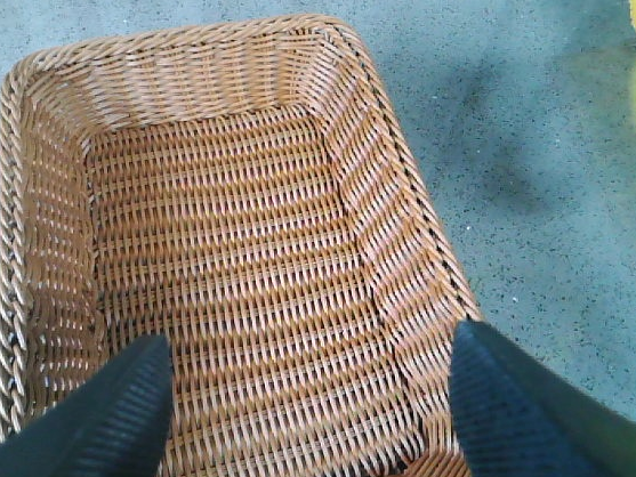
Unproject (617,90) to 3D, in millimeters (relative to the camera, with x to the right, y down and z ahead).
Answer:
(254, -126, 473)

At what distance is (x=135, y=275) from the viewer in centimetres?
36.1

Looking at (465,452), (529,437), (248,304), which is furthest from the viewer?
(248,304)

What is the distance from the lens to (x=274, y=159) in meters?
0.41

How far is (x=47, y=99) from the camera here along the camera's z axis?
0.38 meters

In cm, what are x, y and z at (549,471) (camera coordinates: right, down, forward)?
(2.7, 2.7, 6.7)

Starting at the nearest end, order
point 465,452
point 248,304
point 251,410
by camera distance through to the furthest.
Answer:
point 465,452 < point 251,410 < point 248,304

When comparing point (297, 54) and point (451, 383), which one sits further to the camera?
point (297, 54)

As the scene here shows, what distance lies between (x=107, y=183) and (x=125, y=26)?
0.17 m

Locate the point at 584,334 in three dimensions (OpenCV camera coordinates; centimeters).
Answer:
(17.6, 6.4, 37.3)

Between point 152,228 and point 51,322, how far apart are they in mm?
94

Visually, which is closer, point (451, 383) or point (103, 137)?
point (451, 383)

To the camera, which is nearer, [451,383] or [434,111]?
[451,383]

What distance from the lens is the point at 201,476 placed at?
30.8cm

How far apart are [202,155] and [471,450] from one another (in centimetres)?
34.7

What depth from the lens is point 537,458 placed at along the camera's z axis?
0.228ft

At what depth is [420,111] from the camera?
0.46 meters

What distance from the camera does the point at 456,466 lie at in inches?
11.43

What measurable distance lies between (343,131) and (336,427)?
20.1 centimetres

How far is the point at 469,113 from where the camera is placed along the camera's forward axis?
0.46 metres

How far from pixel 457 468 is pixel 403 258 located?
11.9 cm

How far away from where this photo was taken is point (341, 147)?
402 millimetres
